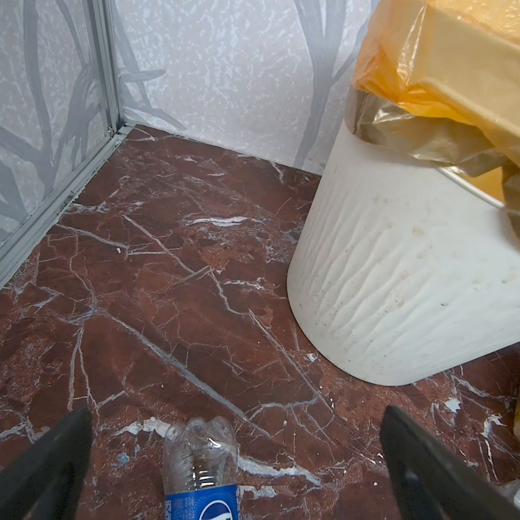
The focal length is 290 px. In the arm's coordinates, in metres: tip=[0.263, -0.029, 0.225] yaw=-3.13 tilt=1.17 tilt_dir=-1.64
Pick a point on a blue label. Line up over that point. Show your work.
Blue label: at (194, 502)
Spot straight below the gripper: (193, 481)
Offset right in the picture ~ 0.002 m
Offset up in the picture ~ -0.012 m
Picture right, in the arm's axes = (cos(yaw), sin(yaw)) = (cos(-3.13), sin(-3.13)) = (-1.000, -0.012)
Picture up, in the arm's axes = (-sin(yaw), cos(yaw)) = (0.012, -1.000)
Move = offset right * picture right + offset up * picture up = 0.002 * (-1.000, -0.012) + (-0.012) * (0.012, -1.000) = (-0.002, 0.012) m
Target = tip + move = (0.263, -0.029) + (-0.002, 0.012) = (0.261, -0.017) m
Distance to move = sqrt((-0.002)**2 + 0.012**2) = 0.012 m
Lined up before moving (within 0.02 m)? 0.012 < 0.02, so yes
